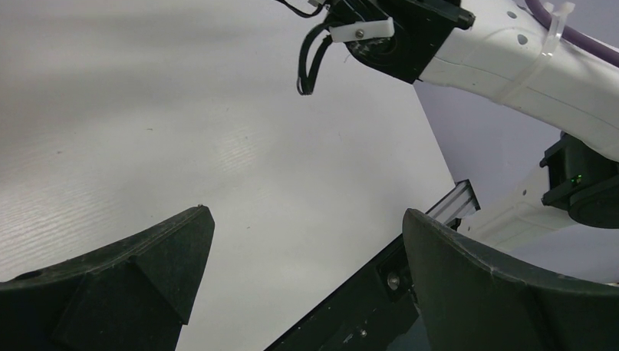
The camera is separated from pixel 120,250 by 3.7 inches.
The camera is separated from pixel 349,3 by 7.8 inches.
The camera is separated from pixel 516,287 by 2.5 inches.
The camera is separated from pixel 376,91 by 26.9 inches.
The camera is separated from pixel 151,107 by 15.8 inches.
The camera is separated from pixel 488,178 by 31.3 inches.
